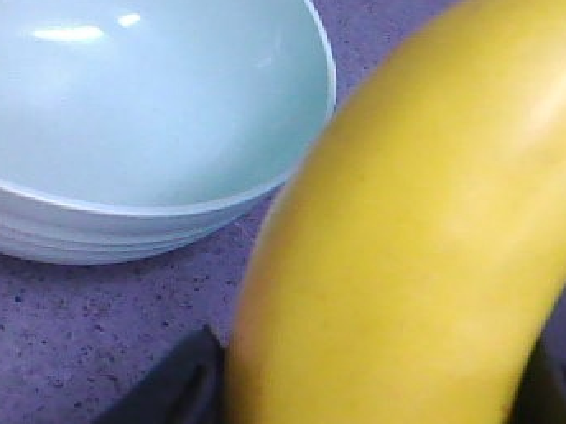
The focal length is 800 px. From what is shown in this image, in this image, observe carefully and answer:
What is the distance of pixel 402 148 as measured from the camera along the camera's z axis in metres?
0.095

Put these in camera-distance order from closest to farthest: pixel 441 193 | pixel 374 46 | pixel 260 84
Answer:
1. pixel 441 193
2. pixel 260 84
3. pixel 374 46

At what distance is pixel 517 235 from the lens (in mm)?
93

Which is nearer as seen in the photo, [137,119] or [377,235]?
[377,235]

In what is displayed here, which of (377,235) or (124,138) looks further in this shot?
(124,138)

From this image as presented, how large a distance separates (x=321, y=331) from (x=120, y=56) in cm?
33.9

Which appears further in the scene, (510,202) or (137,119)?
(137,119)

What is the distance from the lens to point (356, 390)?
9.3 cm

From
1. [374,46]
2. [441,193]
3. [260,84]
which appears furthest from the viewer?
[374,46]

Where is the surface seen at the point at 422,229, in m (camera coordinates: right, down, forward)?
(0.016, 0.002, 0.092)

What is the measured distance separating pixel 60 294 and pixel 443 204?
0.281 meters

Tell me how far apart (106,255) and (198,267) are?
79 millimetres

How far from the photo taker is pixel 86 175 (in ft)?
1.229

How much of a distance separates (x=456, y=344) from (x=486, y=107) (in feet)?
0.093

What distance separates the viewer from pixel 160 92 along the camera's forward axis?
0.406 m

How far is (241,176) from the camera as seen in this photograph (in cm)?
36.0

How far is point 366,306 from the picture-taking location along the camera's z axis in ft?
0.306

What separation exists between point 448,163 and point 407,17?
0.510 meters

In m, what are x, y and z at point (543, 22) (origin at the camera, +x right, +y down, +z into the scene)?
(0.032, -0.023, 0.096)

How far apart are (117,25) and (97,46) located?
0.014 meters

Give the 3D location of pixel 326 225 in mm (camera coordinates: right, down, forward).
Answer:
(5, 2, 97)

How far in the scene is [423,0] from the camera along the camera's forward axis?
60.3 centimetres

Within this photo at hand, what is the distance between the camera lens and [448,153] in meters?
0.093
